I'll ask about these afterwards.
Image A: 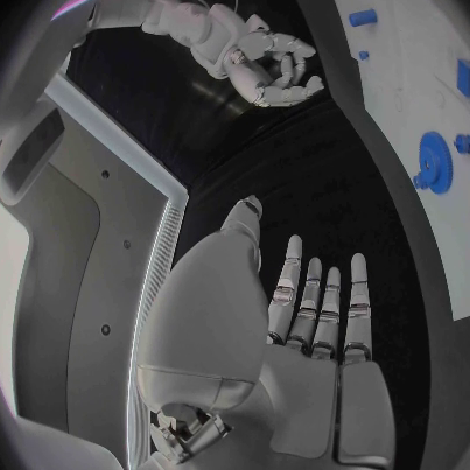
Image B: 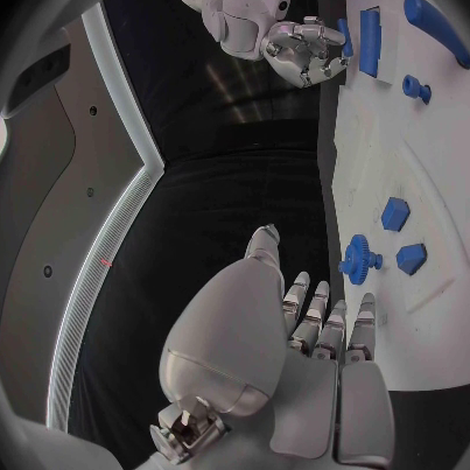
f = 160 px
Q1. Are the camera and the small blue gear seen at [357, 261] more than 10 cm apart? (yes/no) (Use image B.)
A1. Yes.

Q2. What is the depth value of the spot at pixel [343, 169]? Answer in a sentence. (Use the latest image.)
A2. The spot at pixel [343, 169] lies at roughly 24.4 cm from the camera.

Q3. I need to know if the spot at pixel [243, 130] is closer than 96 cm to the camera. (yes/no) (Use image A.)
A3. No.

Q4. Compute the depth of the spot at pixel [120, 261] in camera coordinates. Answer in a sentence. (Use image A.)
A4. Along the camera's viewing axis, the spot at pixel [120, 261] is 114.2 cm out.

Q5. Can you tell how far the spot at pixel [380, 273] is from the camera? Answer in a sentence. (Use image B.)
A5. The image puts the spot at pixel [380, 273] at a depth of 11.7 cm.

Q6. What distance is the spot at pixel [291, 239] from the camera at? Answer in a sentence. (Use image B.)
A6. The spot at pixel [291, 239] sits 71.0 cm from the camera.

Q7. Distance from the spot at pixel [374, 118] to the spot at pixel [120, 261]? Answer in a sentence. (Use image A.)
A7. The spot at pixel [120, 261] and the spot at pixel [374, 118] are 160.8 cm apart.

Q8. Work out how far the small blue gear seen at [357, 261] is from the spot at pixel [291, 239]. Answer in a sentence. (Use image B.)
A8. Taking depth into account, the small blue gear seen at [357, 261] and the spot at pixel [291, 239] are 56.7 cm apart.

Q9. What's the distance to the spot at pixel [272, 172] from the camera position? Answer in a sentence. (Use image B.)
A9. The spot at pixel [272, 172] appears at a camera distance of 103.6 cm.

